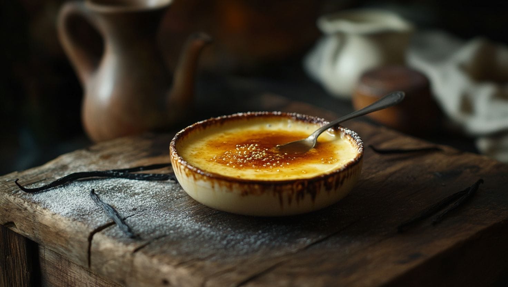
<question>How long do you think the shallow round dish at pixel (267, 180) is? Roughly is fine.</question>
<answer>Estimated 114 mm.</answer>
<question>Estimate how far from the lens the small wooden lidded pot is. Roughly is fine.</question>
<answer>It's 745 mm away.</answer>
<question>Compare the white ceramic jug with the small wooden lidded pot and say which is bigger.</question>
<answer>The bigger one is the white ceramic jug.</answer>
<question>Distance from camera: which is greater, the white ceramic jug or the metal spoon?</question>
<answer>The farther one is the white ceramic jug.</answer>
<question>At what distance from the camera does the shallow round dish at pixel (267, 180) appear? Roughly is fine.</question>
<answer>Looks like 464 mm.</answer>
